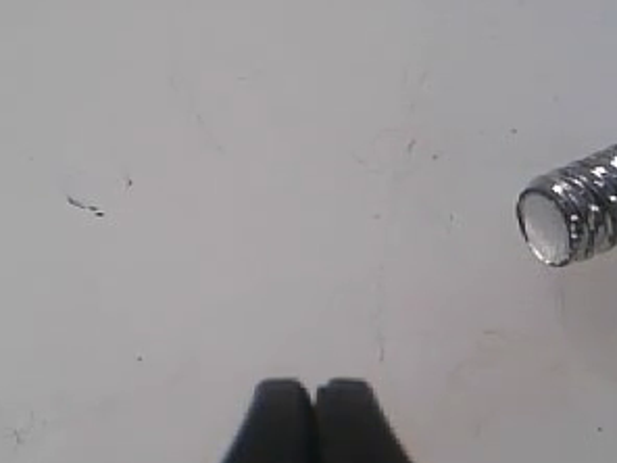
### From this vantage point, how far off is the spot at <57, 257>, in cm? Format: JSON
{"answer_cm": 27.1}

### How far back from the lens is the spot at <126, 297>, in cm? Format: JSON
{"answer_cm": 26.2}

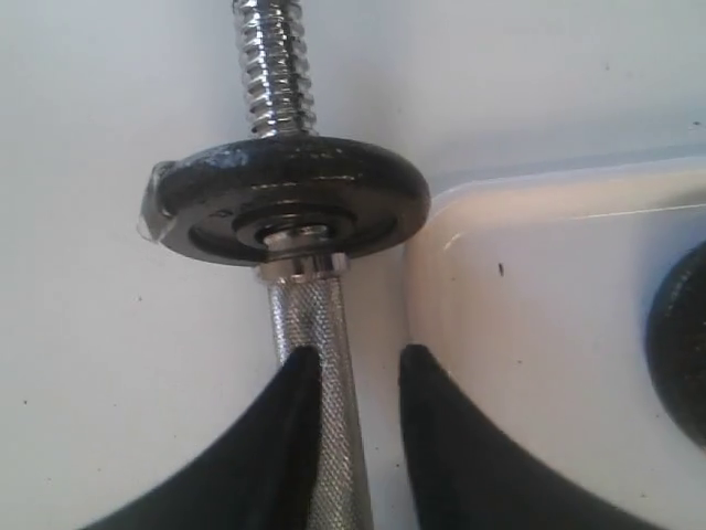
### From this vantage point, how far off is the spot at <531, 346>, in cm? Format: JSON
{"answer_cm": 21.2}

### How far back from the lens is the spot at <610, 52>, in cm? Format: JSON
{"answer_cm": 21.4}

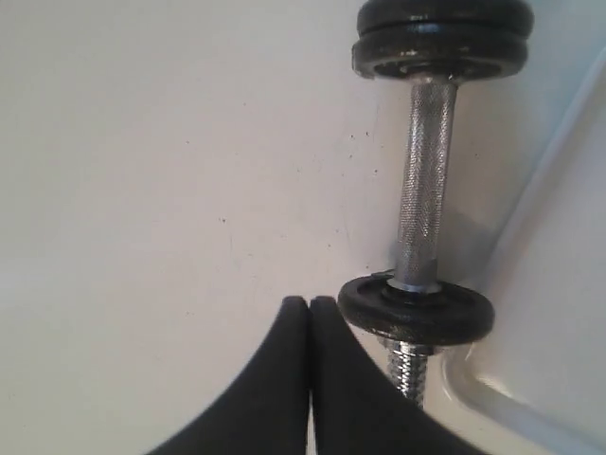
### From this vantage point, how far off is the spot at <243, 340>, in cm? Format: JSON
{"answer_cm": 36.9}

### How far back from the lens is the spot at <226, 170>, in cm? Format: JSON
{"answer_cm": 36.3}

